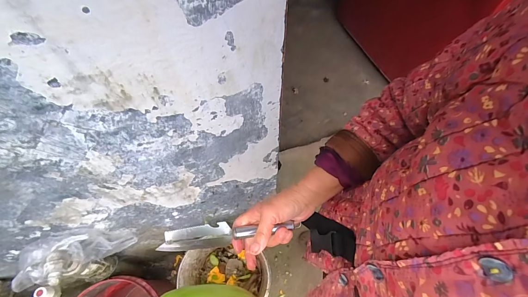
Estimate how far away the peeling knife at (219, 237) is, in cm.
41.1
